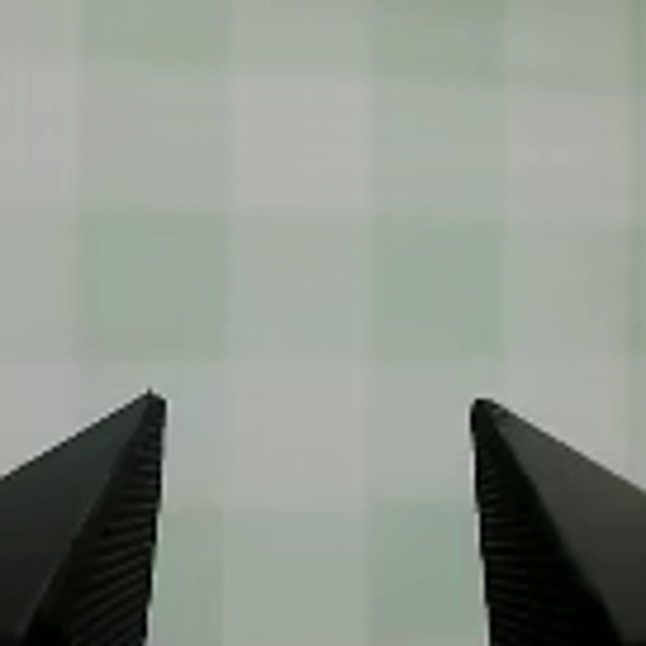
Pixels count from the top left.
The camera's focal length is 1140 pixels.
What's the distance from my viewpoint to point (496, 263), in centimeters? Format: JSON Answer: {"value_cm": 32.1}
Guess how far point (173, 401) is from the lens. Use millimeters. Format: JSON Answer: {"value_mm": 301}
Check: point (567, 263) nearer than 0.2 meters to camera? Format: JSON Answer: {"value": false}
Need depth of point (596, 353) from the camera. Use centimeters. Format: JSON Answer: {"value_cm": 32.9}
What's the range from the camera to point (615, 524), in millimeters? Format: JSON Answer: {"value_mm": 90}
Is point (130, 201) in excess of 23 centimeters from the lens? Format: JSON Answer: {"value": true}
